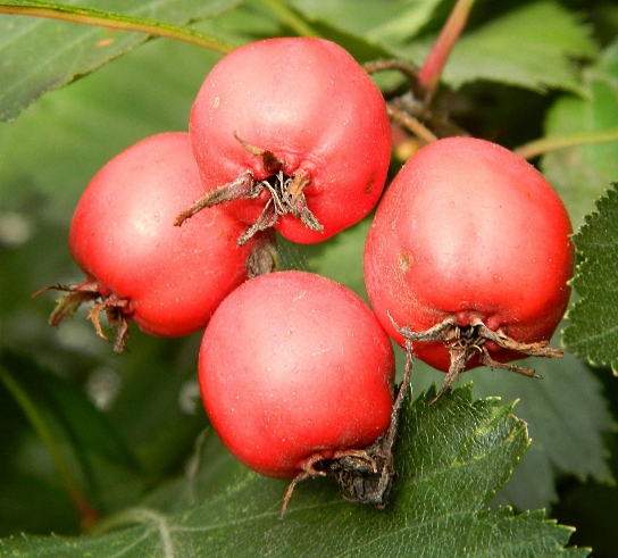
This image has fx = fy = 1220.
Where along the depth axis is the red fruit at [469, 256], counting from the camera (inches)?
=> 3.3 in
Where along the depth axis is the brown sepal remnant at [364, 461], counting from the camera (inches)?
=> 3.4 in
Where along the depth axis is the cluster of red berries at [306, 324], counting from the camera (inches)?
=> 3.4 in
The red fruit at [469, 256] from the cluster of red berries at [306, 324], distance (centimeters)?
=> 1.2 cm
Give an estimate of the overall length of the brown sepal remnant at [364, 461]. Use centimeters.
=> 1.5 cm
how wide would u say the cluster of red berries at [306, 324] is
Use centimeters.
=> 3.5 cm
